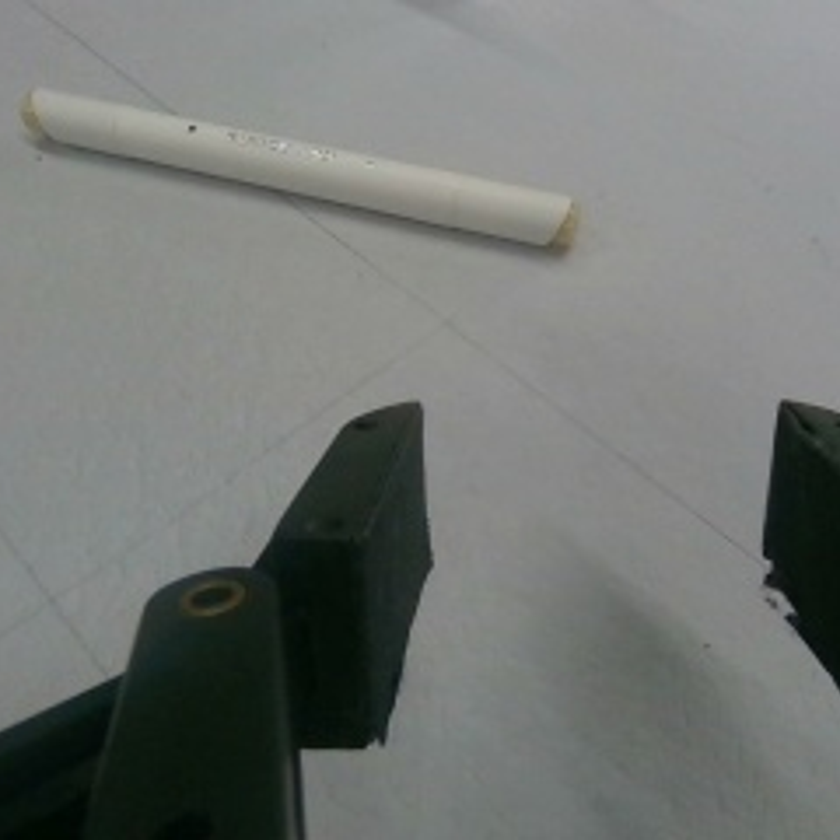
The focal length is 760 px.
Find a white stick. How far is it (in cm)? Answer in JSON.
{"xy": [299, 166], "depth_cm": 18.6}
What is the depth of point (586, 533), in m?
0.143
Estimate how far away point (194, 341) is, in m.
0.164
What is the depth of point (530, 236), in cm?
18.2
